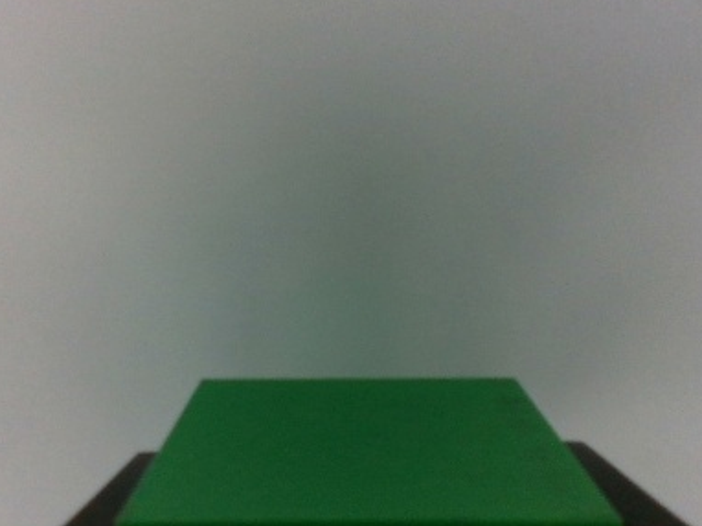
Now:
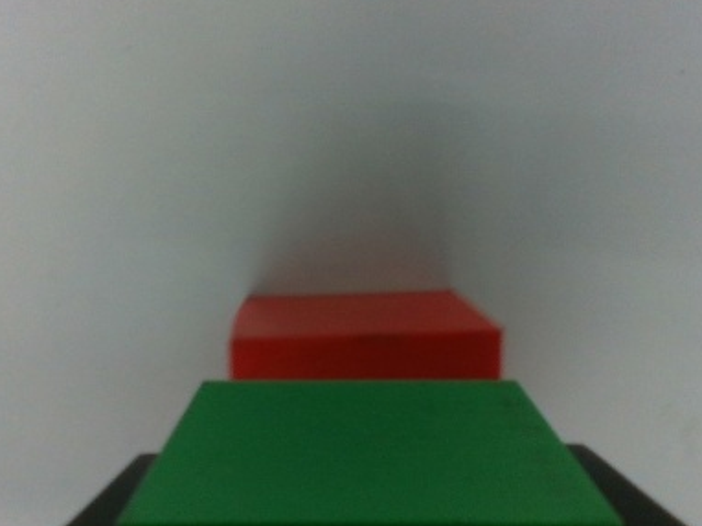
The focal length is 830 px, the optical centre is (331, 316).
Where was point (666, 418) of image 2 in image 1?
out of view
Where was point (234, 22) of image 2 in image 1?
out of view
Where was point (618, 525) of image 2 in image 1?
on the gripper
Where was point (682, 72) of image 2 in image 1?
out of view
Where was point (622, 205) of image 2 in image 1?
out of view
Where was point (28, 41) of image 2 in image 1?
out of view
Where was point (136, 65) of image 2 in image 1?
out of view
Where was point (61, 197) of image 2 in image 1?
out of view
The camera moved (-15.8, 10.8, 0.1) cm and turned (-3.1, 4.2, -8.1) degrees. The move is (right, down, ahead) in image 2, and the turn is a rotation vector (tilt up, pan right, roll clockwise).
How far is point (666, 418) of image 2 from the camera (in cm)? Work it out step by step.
Same point in image 1: out of view, so can't triangulate
Depth by eye ≈ 20.6 cm
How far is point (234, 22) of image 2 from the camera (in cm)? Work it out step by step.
Same point in image 1: out of view, so can't triangulate
Depth by eye ≈ 18.2 cm
